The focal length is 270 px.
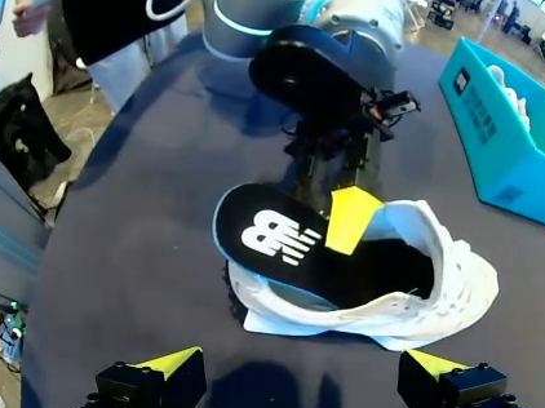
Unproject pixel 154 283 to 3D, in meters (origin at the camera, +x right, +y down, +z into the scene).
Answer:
(-0.135, 0.083, 0.276)

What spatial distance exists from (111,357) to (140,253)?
4.98 inches

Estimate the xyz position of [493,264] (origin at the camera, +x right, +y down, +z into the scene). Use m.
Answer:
(0.312, 0.071, 0.284)

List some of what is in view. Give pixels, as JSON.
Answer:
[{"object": "black insole", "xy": [266, 234]}, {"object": "white shoe", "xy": [441, 287]}]

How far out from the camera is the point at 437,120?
43.8 cm

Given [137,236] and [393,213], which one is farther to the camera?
[137,236]

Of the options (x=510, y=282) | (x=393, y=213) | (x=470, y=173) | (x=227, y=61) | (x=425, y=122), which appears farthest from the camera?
(x=227, y=61)

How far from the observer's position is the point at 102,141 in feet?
1.324

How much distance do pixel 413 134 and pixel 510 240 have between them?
0.785 ft

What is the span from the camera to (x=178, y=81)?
482 mm

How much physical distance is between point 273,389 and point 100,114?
2.132 meters

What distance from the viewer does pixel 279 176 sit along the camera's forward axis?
0.351 metres

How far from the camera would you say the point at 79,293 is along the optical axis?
0.876 feet

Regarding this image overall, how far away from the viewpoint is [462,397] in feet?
0.154

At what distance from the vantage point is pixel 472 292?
0.206 metres

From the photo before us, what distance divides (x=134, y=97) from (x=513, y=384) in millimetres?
790

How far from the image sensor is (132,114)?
1.430 ft

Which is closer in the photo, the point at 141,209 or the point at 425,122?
the point at 141,209
